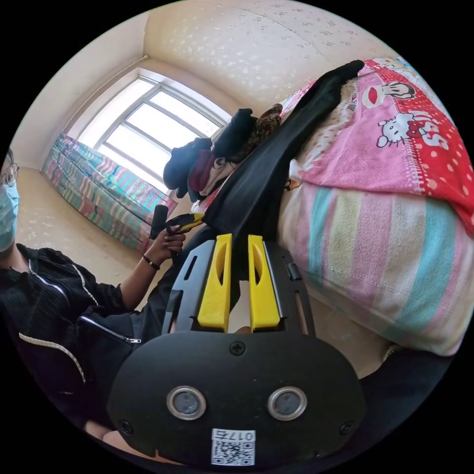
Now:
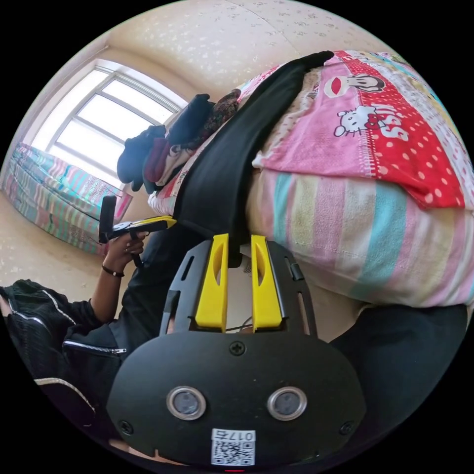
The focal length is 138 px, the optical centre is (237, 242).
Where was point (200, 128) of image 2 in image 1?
[243, 142]
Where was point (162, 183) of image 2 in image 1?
[205, 193]
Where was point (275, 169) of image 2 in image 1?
[314, 183]
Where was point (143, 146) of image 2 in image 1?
[189, 156]
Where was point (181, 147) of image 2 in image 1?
[225, 160]
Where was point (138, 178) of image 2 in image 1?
[182, 186]
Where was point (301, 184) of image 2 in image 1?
[342, 200]
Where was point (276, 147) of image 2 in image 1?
[317, 160]
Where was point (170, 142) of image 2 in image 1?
[215, 155]
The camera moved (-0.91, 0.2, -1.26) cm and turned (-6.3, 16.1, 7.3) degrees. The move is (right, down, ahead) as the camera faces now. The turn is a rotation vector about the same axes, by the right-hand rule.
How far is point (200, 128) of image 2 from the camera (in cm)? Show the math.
Same point in image 1: (243, 142)
Lens distortion: too large to triangulate
Estimated depth: about 45.6 cm
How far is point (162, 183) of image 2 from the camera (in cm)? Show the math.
Same point in image 1: (205, 193)
Lens distortion: too large to triangulate
Estimated depth: about 61.6 cm
